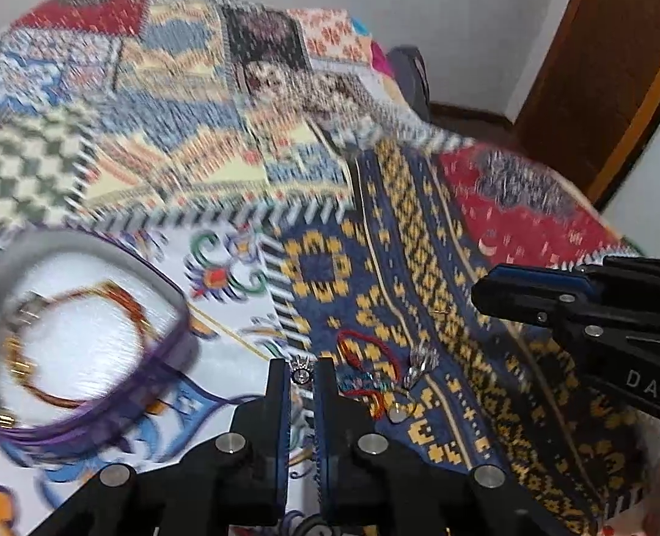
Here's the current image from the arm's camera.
Input: camera to the point at 514,215 distance pls
(Unit: millimeters)
Output: approx. 266 mm
Input: I need to know which is nearer the camera, the point at 338,162 or the point at 399,360.
Output: the point at 399,360
Input: What depth does the camera see the point at 452,467 at, in millimeters?
Output: approx. 152 mm
Input: From this vantage point, how far off is the point at 233,186, in millimeters?
Output: approx. 207 mm
Input: If you stretched a string from the point at 338,162 straight to the point at 399,360, how long would it be, in millimeters?
Output: approx. 133 mm
Input: What's the range from the camera to the point at 60,208, in millimeters?
Output: approx. 176 mm
Input: how far away is the point at 222,304 from the camera in this shot
(Unit: millimeters)
Output: approx. 181 mm
Input: Quick check: how far is the point at 222,304 from the point at 452,467, in millimeters?
Output: approx. 138 mm
